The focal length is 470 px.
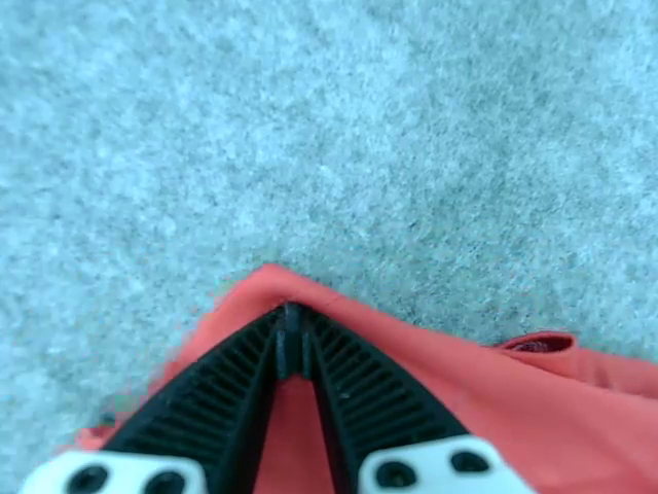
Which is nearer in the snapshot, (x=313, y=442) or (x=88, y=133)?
(x=88, y=133)

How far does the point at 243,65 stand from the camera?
10.2cm

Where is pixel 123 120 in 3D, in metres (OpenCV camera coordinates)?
(-0.041, -0.026, 0.100)

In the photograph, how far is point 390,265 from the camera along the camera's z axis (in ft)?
0.40

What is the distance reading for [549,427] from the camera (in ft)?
0.45

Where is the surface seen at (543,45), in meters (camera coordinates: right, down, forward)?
(0.057, -0.049, 0.119)

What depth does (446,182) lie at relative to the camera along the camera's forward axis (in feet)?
0.40

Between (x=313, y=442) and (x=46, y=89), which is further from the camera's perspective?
(x=313, y=442)

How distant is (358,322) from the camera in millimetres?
120

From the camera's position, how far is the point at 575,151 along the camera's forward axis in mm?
129

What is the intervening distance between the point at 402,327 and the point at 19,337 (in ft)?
0.30

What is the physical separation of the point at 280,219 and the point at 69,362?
0.06m

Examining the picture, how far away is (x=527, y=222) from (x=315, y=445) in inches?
3.28

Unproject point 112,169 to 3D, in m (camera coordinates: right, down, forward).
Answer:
(-0.044, -0.016, 0.101)

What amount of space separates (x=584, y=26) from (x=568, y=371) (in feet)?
0.31

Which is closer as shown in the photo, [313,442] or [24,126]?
[24,126]

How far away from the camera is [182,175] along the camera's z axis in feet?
0.34

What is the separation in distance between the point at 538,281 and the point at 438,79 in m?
0.07

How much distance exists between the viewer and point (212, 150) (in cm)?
10.5

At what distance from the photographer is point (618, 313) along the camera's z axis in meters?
0.15

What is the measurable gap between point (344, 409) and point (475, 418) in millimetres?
60
